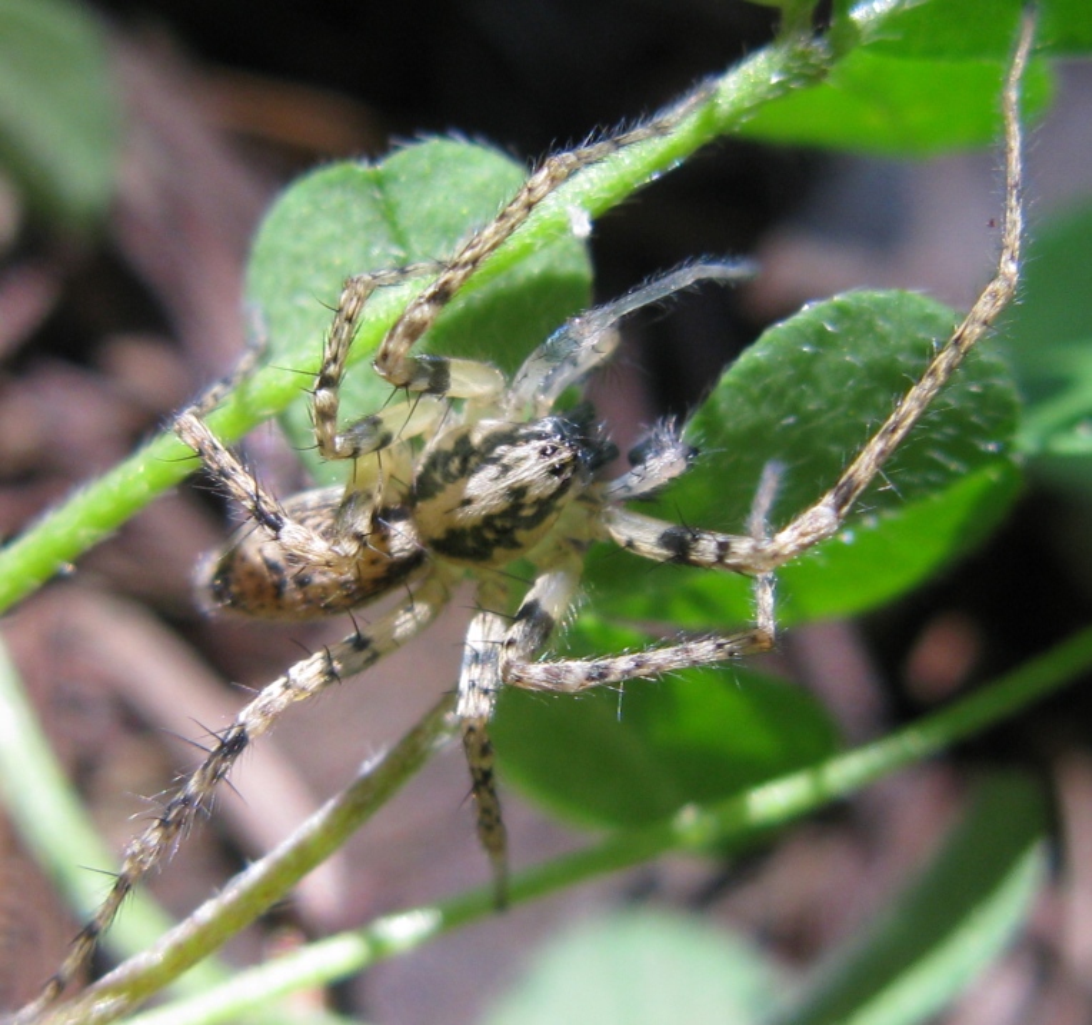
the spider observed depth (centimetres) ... 2.7
